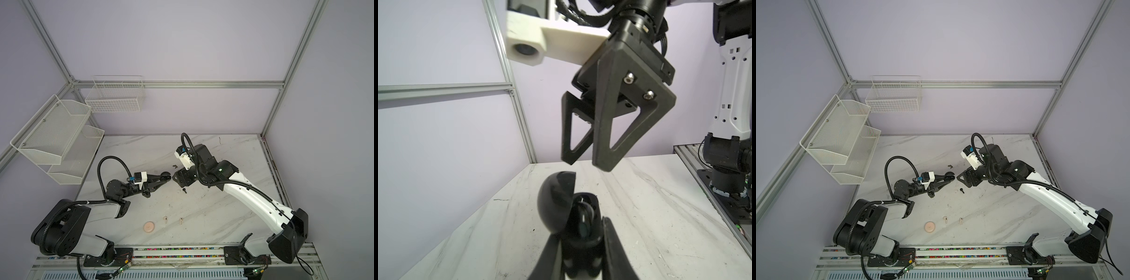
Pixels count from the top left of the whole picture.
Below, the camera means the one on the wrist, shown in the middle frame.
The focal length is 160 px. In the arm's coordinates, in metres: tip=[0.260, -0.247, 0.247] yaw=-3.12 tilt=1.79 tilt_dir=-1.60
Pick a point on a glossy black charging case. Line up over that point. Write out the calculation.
Glossy black charging case: at (555, 201)
Going straight down, the gripper lands at: (584, 227)
Offset right in the picture ≈ -0.010 m
Offset up in the picture ≈ -0.007 m, ignoring height (the point only appears above the landing spot because of the viewpoint)
Picture right, in the arm's axes = (cos(yaw), sin(yaw)) = (cos(-3.12), sin(-3.12)) = (-1.000, -0.022)
Picture up, in the arm's axes = (-sin(yaw), cos(yaw)) = (0.022, -1.000)
Move = offset right × picture right + offset up × picture up = -0.010 × (-1.000, -0.022) + (-0.007) × (0.022, -1.000) = (0.010, 0.007) m
New position = tip + move = (0.260, -0.247) + (0.010, 0.007) = (0.270, -0.240) m
Length of the move = √(0.010² + 0.007²) = 0.012 m
Lined up already (within 0.02 m)? 0.012 < 0.02, so yes
